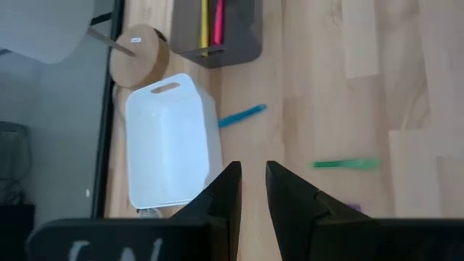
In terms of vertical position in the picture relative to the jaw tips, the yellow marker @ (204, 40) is further up.
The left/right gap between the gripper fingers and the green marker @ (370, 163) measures 17.2 centimetres right.
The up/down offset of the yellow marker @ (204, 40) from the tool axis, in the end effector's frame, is 6.7 centimetres up.
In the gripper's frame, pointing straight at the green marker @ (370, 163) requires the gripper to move down.
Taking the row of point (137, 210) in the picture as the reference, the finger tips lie above it.
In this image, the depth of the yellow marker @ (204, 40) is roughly 44.1 centimetres.
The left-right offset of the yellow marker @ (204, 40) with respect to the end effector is 6.8 centimetres left.
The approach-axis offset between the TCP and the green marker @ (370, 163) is 18.4 centimetres.
